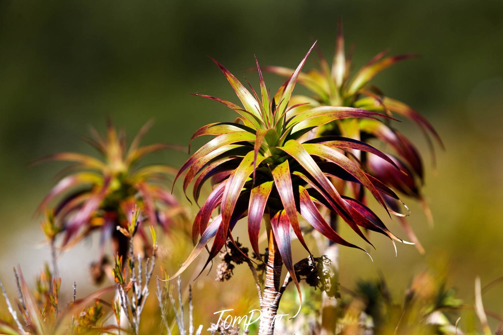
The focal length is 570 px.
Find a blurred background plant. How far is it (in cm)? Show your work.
Position in the image: (110, 196)
Opposite edges: (46, 235), (180, 148)
Size in the image = sqrt((180 - 46)**2 + (235 - 148)**2) = 160 px
Actual size ~ 36.9 cm
Distance from the camera = focal length * actual size / size in the image = 570 * 36.9 / 160 = 131.5 cm
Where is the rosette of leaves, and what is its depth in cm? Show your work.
Position in the image: (278, 174)
Opposite edges: (183, 182), (396, 166)
Size in the image = sqrt((396 - 183)**2 + (182 - 166)**2) = 214 px
Actual size ~ 28.8 cm
Distance from the camera = focal length * actual size / size in the image = 570 * 28.8 / 214 = 76.7 cm
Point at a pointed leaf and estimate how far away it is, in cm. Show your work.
Position in the image: (288, 198)
Opposite edges: (278, 165), (309, 253)
Size in the image = sqrt((309 - 278)**2 + (253 - 165)**2) = 93 px
Actual size ~ 11.7 cm
Distance from the camera = focal length * actual size / size in the image = 570 * 11.7 / 93 = 71.7 cm
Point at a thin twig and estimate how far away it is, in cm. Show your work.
Position in the image: (174, 305)
Opposite edges: (167, 281), (180, 333)
Size in the image = sqrt((180 - 167)**2 + (333 - 281)**2) = 54 px
Actual size ~ 7.9 cm
Distance from the camera = focal length * actual size / size in the image = 570 * 7.9 / 54 = 83.4 cm
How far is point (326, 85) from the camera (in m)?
1.172
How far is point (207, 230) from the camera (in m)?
0.758
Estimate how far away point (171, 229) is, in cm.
128.6
